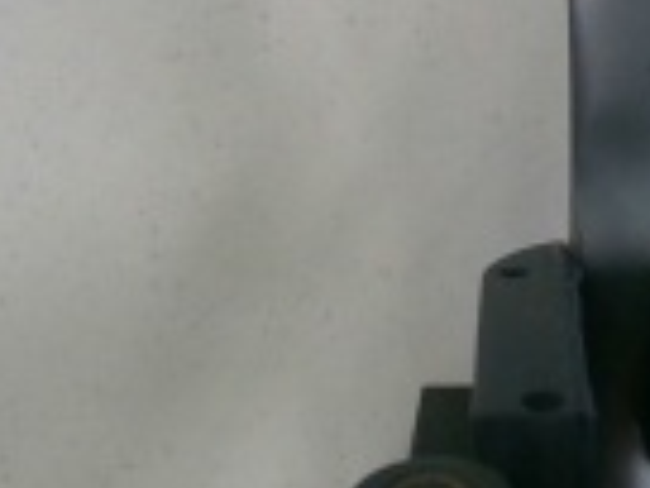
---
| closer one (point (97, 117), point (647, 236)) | Point (647, 236) |
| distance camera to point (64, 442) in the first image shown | 14.3 cm |
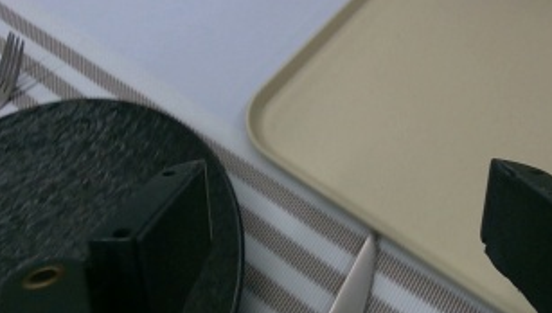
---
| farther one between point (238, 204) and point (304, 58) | Point (304, 58) |
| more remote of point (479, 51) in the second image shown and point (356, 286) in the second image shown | Point (479, 51) in the second image shown |
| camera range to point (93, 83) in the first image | 14.2 cm |
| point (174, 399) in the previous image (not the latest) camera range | 14.5 cm |
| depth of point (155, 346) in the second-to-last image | 14.4 cm |
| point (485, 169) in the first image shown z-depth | 15.1 cm |
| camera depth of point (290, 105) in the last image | 25.7 cm |
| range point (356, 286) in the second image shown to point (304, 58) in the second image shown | 15.6 cm |
